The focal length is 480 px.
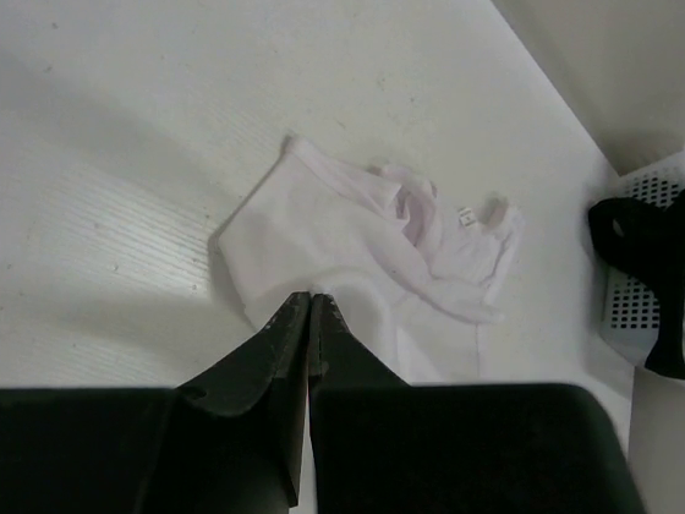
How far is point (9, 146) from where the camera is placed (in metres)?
0.231

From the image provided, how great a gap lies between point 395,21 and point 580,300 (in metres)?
0.458

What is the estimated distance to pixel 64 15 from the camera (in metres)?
0.250

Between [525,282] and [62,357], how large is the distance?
48.8cm

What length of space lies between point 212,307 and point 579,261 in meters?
0.557

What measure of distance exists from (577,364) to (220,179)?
56.2 centimetres

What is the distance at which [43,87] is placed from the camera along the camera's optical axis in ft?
0.794

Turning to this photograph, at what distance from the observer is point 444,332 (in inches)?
18.08

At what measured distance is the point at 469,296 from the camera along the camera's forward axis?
489mm

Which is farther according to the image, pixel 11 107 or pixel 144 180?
pixel 144 180

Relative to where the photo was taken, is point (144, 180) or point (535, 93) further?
point (535, 93)

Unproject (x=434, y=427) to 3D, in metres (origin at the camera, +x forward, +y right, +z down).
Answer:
(0.032, 0.006, 0.011)

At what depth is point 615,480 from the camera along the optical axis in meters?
0.030

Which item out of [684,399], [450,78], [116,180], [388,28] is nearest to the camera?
[116,180]

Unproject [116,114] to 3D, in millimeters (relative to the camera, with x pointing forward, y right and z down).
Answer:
(266, -129, -82)

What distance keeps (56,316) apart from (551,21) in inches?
24.74

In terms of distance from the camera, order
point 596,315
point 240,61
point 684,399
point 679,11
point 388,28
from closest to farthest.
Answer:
point 240,61 → point 388,28 → point 679,11 → point 596,315 → point 684,399

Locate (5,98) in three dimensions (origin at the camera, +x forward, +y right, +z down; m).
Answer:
(0.230, -0.169, -0.080)

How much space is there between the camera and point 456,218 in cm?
48.3

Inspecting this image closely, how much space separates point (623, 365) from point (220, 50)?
756mm

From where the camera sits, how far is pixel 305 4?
36.5 cm

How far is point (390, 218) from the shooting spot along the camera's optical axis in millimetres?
417
